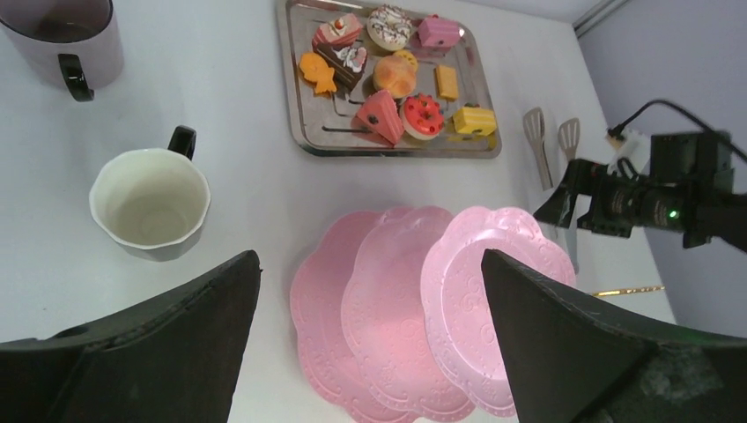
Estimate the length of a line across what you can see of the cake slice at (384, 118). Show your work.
Real span ≈ 4.6 cm
Edges: (373, 130), (396, 106)
Apparent span = √((396 - 373)² + (130 - 106)²) = 33 px
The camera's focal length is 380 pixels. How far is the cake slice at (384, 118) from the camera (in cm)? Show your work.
Distance = focal length · real span / apparent span = 380 · 4.6 / 33 = 53.0 cm
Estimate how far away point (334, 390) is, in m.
0.409
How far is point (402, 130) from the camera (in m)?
0.549
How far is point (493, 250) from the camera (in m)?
0.141
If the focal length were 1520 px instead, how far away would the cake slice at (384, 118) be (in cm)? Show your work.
Distance = focal length · real span / apparent span = 1520 · 4.6 / 33 = 211.9 cm
